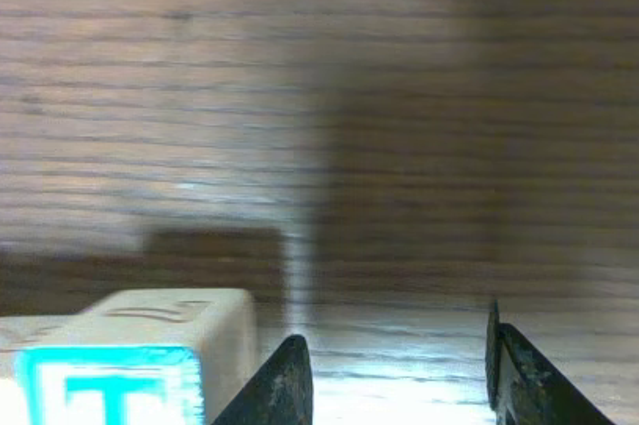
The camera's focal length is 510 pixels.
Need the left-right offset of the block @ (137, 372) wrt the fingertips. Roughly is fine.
left: 4 centimetres
